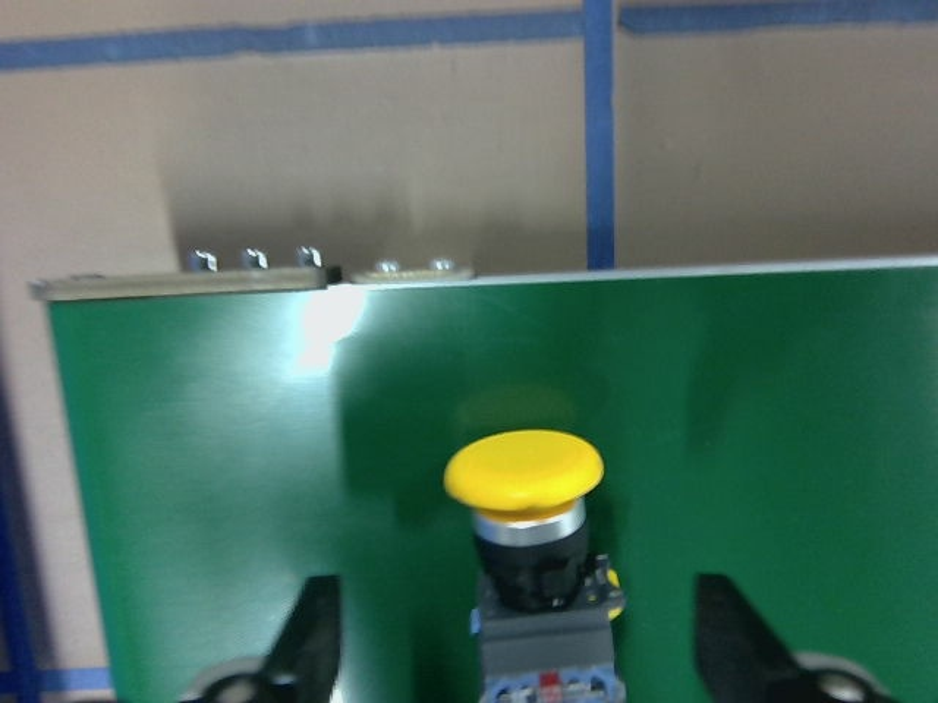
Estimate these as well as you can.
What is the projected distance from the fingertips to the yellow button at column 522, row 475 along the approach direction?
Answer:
1.5 cm forward.
